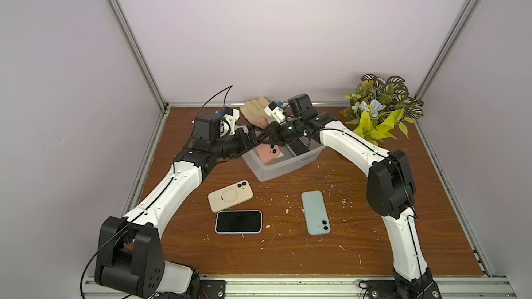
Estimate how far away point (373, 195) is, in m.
0.580
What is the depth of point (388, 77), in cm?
94.3
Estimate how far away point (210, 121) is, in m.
0.647
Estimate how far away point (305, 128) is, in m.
0.736
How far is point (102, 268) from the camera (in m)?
0.440
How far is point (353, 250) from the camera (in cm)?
83.1
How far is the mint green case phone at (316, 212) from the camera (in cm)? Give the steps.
True size ≈ 14.8 cm
Opposite edges: (312, 191), (320, 234)
Size in the image = √((320 - 312)² + (234 - 191)²) = 44 px
Focal length ≈ 260 px
Depth = focal length × true size / size in the image = 260 × 14.8 / 44 = 87.5 cm
